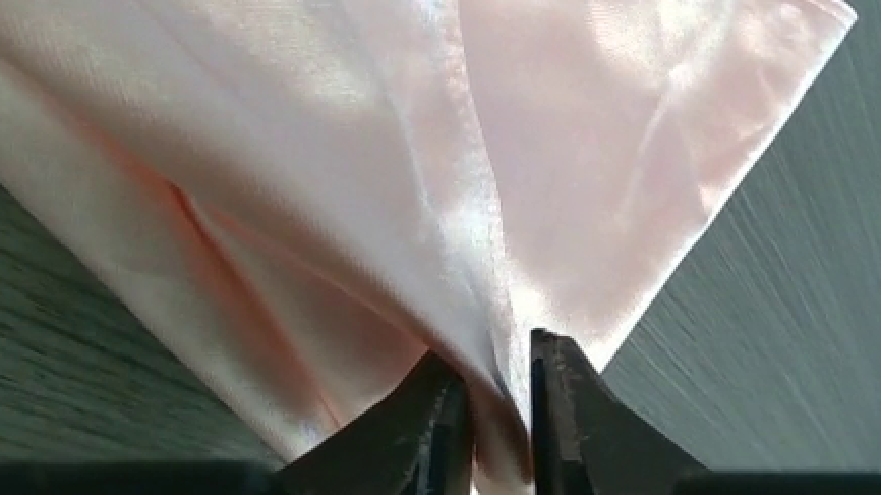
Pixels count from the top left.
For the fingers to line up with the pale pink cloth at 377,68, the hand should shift 2.5 centimetres to the left.
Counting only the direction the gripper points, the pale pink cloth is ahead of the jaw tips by 4.3 centimetres.
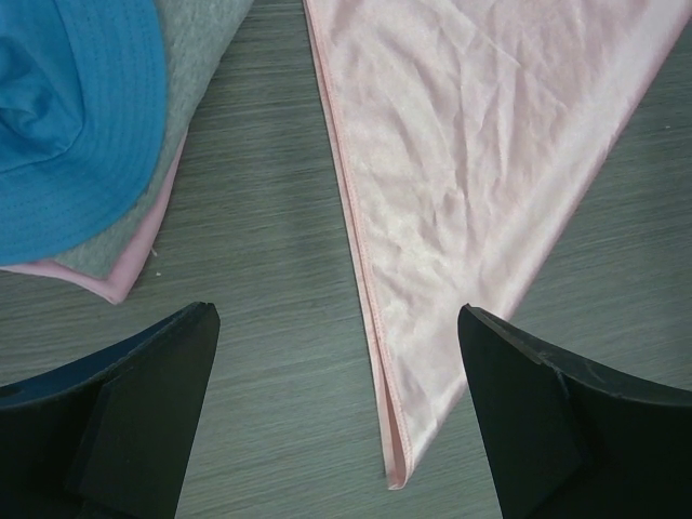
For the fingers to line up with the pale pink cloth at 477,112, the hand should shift 10.9 centimetres to the right.
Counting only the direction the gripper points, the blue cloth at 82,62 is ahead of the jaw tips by 15.7 centimetres.
